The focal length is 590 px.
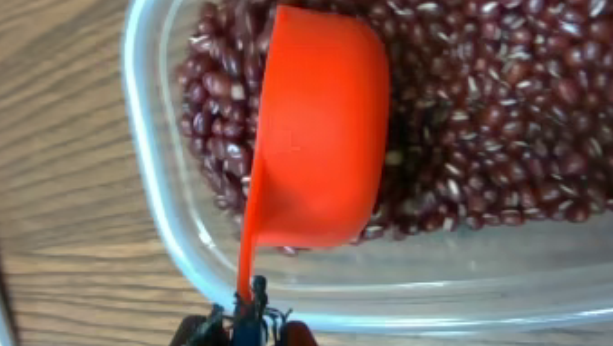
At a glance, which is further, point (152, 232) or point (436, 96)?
point (152, 232)

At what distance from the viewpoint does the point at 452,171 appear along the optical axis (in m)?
0.177

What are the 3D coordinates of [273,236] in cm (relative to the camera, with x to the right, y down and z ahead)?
(-0.8, 1.5, 14.1)

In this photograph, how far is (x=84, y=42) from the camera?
0.273 m

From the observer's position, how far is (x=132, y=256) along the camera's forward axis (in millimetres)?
284

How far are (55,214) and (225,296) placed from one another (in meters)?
0.171

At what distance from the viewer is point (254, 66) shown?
17.3cm

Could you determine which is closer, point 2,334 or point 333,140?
point 333,140

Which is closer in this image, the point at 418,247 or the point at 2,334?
the point at 418,247

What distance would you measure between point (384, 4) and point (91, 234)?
19.6 cm

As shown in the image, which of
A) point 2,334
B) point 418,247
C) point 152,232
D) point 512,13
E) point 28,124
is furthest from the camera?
point 2,334

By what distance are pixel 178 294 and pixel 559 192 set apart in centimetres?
17.8

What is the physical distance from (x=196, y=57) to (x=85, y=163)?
13.6 cm

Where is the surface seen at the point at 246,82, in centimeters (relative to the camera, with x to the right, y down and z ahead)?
(-1.8, -2.7, 17.5)

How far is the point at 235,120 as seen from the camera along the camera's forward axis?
17.7 centimetres

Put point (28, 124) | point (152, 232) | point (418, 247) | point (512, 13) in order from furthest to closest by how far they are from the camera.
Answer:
point (28, 124) → point (152, 232) → point (418, 247) → point (512, 13)

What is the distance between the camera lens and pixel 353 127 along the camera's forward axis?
0.134 metres

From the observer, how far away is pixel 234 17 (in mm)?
175

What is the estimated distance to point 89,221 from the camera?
11.51 inches

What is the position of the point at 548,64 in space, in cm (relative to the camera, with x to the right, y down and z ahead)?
(6.5, -2.9, 16.0)

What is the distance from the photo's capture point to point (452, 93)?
171 mm

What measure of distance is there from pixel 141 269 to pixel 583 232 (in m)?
0.193
